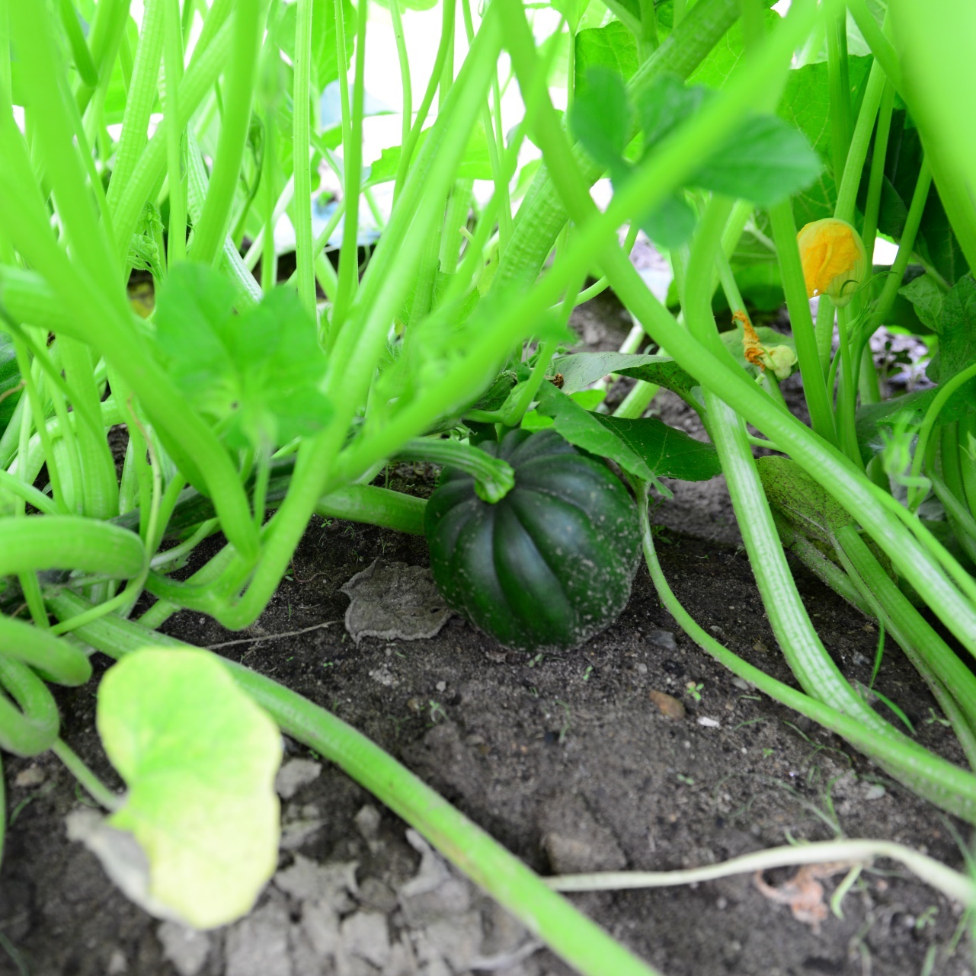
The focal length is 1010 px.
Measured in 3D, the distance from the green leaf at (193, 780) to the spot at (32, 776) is 16 centimeters.
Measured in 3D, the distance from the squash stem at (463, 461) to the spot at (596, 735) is 16 centimeters.
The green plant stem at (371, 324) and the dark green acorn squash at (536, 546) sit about 17 centimeters from each other.
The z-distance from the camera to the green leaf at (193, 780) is 35 centimeters.
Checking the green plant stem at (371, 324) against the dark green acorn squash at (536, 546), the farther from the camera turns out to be the dark green acorn squash.
